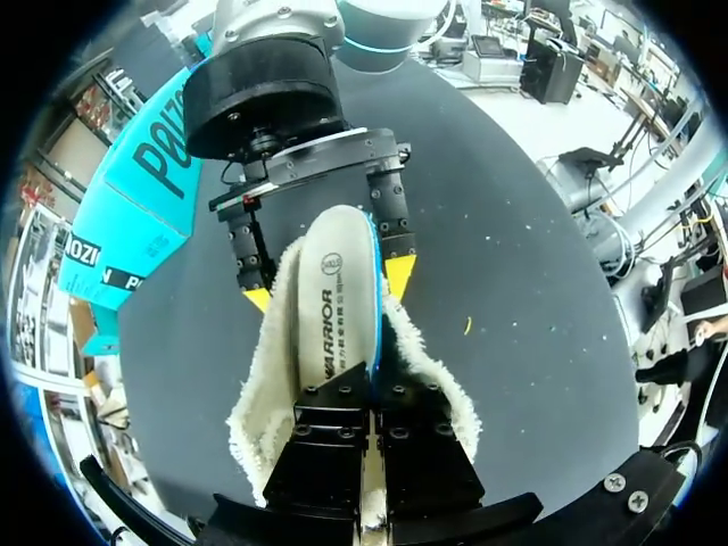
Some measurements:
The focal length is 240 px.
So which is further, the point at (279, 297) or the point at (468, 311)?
point at (468, 311)
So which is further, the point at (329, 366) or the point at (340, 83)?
point at (340, 83)
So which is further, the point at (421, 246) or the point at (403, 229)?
point at (421, 246)
